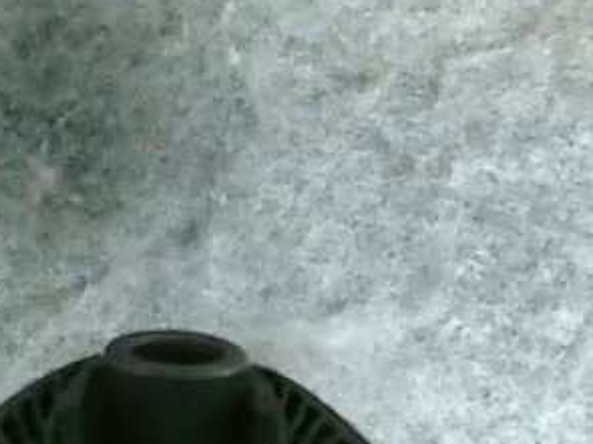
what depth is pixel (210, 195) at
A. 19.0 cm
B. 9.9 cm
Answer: A
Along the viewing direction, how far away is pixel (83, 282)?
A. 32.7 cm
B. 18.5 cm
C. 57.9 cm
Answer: B
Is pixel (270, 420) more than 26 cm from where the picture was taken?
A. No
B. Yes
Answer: A
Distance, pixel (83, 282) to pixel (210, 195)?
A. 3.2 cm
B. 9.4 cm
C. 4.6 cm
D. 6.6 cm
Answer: A
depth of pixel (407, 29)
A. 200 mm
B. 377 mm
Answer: A
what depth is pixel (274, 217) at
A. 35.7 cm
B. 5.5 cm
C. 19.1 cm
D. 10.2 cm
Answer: C
